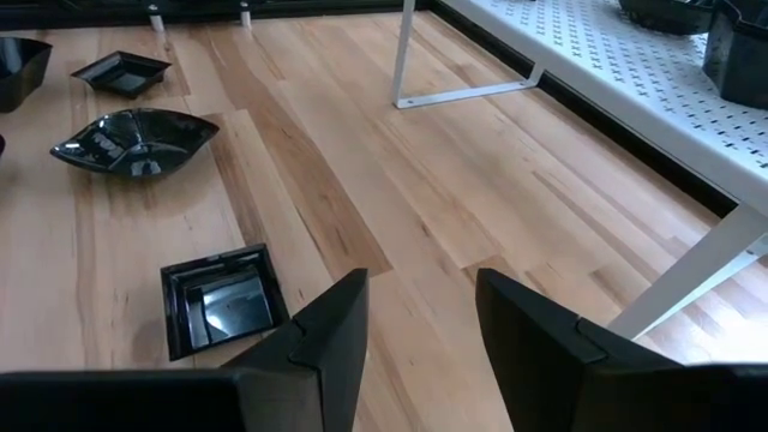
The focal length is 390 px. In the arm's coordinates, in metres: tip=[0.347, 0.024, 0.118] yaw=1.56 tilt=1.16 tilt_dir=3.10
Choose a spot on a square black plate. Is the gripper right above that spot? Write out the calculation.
Square black plate: pixel (222, 298)
Going straight down, the gripper lands: below the picture
Gap right in the picture ~ -0.105 m
Gap up in the picture ~ 0.067 m
Picture right, in the arm's axes = (cos(yaw), sin(yaw)) = (cos(1.56), sin(1.56)) = (0.011, 1.000)
Picture up, in the arm's axes = (-sin(yaw), cos(yaw)) = (-1.000, 0.011)
Move = gap right * picture right + gap up * picture up = -0.105 * (0.011, 1.000) + 0.067 * (-1.000, 0.011) = (-0.068, -0.104) m
Target = tip + move = (0.347, 0.024) + (-0.068, -0.104) = (0.279, -0.080) m
Distance to move = sqrt((-0.068)**2 + (-0.104)**2) = 0.124 m
Lined up (within 0.02 m)? 0.124 >= 0.02, so no
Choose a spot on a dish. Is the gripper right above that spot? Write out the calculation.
Dish: pixel (25, 53)
Going straight down, the gripper lands: below the picture
Gap right in the picture ~ -0.339 m
Gap up in the picture ~ 0.285 m
Picture right, in the arm's axes = (cos(yaw), sin(yaw)) = (cos(1.56), sin(1.56)) = (0.011, 1.000)
Picture up, in the arm's axes = (-sin(yaw), cos(yaw)) = (-1.000, 0.011)
Move = gap right * picture right + gap up * picture up = -0.339 * (0.011, 1.000) + 0.285 * (-1.000, 0.011) = (-0.289, -0.336) m
Target = tip + move = (0.347, 0.024) + (-0.289, -0.336) = (0.058, -0.312) m
Distance to move = sqrt((-0.289)**2 + (-0.336)**2) = 0.443 m
Lined up (within 0.02 m)? 0.443 >= 0.02, so no
